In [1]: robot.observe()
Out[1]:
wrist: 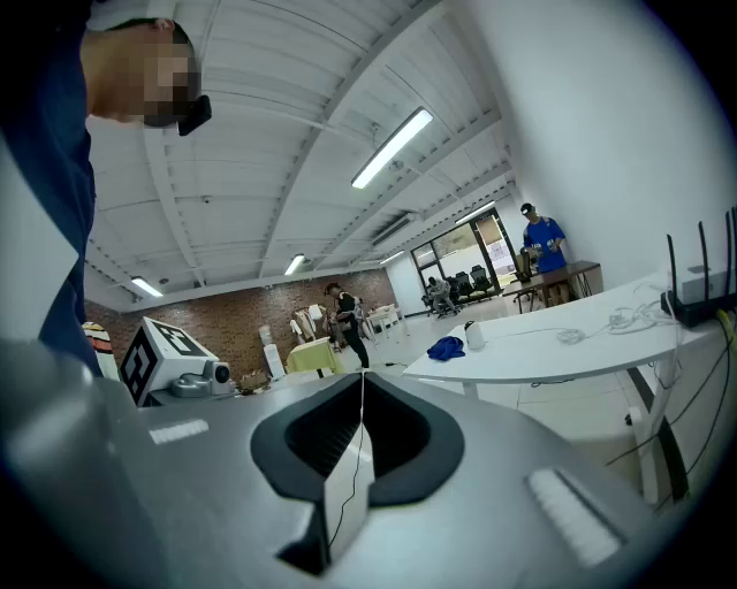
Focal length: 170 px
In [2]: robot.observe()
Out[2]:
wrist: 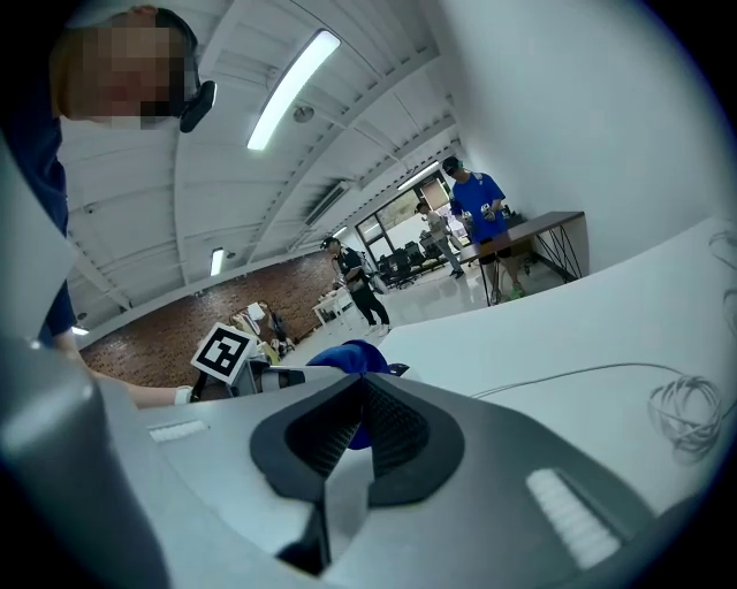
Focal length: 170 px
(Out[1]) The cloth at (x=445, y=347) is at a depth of sixty-seven centimetres.
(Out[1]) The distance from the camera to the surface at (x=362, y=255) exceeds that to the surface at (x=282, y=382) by one hundred sixty-four centimetres.
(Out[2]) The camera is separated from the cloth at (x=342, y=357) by twenty-one centimetres.
